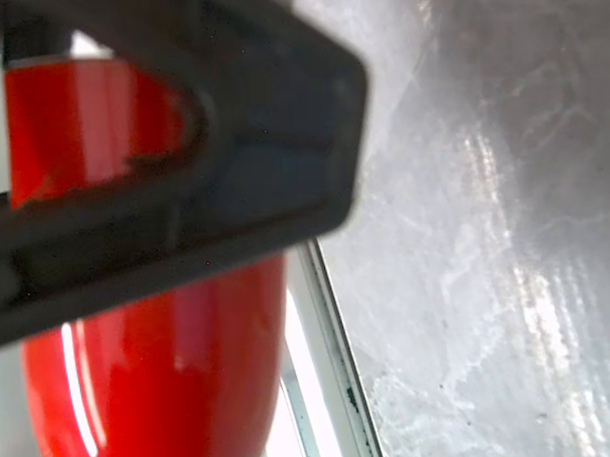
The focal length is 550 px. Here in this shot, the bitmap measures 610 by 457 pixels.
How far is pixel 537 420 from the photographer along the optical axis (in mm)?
172

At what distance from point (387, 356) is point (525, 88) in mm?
86

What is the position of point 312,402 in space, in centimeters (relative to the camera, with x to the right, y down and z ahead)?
(0.0, 6.2, 22.2)

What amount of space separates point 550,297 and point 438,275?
2.8 cm

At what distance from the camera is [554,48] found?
151 millimetres

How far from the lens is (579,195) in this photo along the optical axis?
0.155 meters

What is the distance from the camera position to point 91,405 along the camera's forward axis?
61 mm

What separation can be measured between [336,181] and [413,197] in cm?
13.0

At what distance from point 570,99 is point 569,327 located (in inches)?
2.08

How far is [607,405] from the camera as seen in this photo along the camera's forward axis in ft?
0.528

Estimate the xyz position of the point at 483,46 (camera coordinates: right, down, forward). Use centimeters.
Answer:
(4.3, -4.4, 16.0)

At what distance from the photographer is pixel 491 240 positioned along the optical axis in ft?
0.554

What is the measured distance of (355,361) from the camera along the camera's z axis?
0.669 feet

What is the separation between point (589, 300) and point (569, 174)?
0.096 feet

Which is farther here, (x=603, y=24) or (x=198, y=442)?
(x=603, y=24)

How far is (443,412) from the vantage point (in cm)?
18.7

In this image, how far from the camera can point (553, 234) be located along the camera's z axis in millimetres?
160

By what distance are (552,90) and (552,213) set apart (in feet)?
0.092

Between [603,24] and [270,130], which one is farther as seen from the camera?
[603,24]

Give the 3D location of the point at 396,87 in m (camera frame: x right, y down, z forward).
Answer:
(0.024, -0.039, 0.175)
